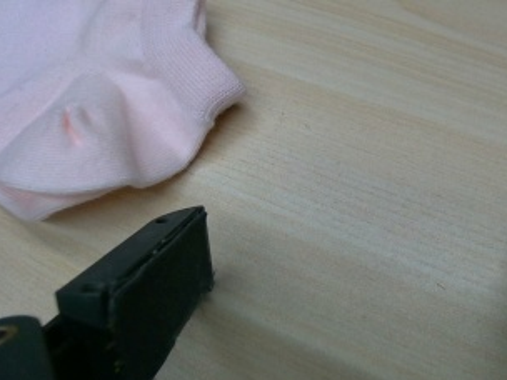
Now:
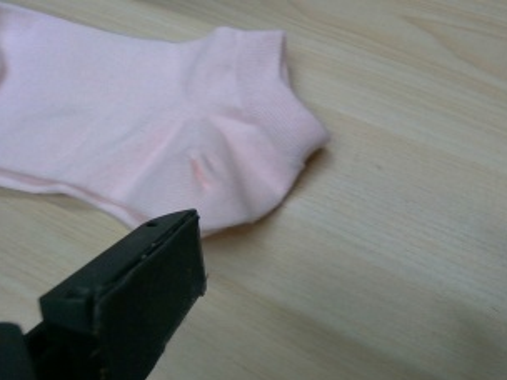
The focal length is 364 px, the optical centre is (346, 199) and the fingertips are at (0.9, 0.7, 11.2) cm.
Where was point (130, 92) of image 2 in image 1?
[21, 50]
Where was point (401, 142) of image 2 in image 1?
[335, 99]
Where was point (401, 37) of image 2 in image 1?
out of view
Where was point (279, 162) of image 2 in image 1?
[184, 120]
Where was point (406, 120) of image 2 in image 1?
[342, 75]
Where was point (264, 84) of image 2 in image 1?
[171, 32]
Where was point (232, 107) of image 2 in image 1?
[133, 60]
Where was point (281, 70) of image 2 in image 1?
[195, 20]
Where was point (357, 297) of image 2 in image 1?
[270, 276]
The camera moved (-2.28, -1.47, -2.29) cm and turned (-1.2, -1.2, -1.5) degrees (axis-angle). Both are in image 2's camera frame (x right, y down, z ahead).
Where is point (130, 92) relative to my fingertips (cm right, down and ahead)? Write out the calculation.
In image 1: (21, 50)
Lens distortion: small
Without the rotation = (21, 50) rotated by (1.2, 1.2, 1.5) degrees = (36, 36)
Shift in x = 36 - 130 = -94 px
Pixels from centre = 36 - 346 = -310 px
Depth = (focal length * move right - pixels from centre * move ahead) / shift = (364 * (-2.28) - (-310) * (-2.29)) / (-94) = (-829.92 - 709.9) / (-94) = -1539.82 / (-94) = 16.4 cm
Right of the camera = (x - centre x) * depth / focal length = (130 - 346) * 16.4 / 364 = -9.7 cm
Down from the camera = (y - centre y) * depth / focal length = (92 - 199) * 16.4 / 364 = -4.8 cm
From the fingertips = (right, down, depth) - fingertips = (-9.7, -4.8, 16.4) - (0.9, 0.7, 11.2) = (-10.6, -5.5, 5.2) cm
Between the fingers? no
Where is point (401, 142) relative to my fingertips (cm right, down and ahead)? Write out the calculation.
In image 1: (335, 99)
Lens distortion: small
Without the rotation = (335, 99) rotated by (1.2, 1.2, 1.5) degrees = (345, 91)
Shift in x = 345 - 401 = -56 px
Pixels from centre = 345 - 346 = -1 px
Depth = (focal length * move right - pixels from centre * move ahead) / shift = (364 * (-2.28) - (-1) * (-2.29)) / (-56) = (-829.92 - 2.29) / (-56) = -832.21 / (-56) = 14.9 cm
Right of the camera = (x - centre x) * depth / focal length = (401 - 346) * 14.9 / 364 = 2.3 cm
Down from the camera = (y - centre y) * depth / focal length = (142 - 199) * 14.9 / 364 = -2.3 cm
From the fingertips = (right, down, depth) - fingertips = (2.3, -2.3, 14.9) - (0.9, 0.7, 11.2) = (1.4, -3.0, 3.7) cm
Between the fingers? no
